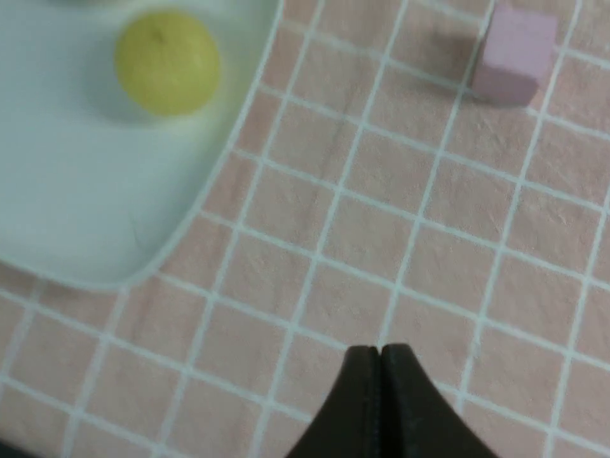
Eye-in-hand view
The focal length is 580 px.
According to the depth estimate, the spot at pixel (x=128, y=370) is 33cm from the camera.
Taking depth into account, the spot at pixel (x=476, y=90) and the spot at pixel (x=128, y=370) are 26cm apart.
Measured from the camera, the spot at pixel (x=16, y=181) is 35cm away.
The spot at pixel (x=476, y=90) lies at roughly 33cm from the camera.
